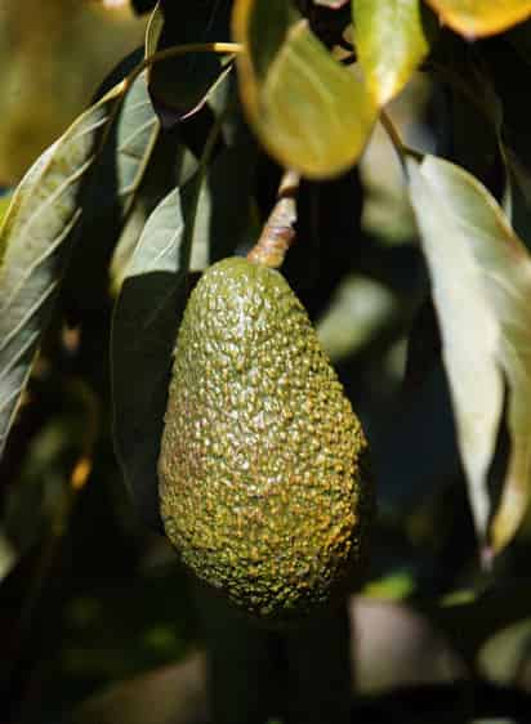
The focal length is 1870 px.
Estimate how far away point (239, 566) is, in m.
0.516
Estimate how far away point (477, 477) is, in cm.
45.5
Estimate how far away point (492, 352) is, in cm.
46.5
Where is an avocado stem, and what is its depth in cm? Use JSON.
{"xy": [279, 226], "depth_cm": 54.6}
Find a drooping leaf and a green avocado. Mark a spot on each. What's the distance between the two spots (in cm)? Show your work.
Drooping leaf: pixel (165, 291), depth ≈ 56.0 cm
Green avocado: pixel (262, 448), depth ≈ 51.8 cm
Offset in the image plane ≈ 5.4 cm
Depth offset = 56.0 − 51.8 = 4.2 cm
Distance = √(offset in the image plane² + depth offset²) = √(5.4² + 4.2²) = 6.8 cm
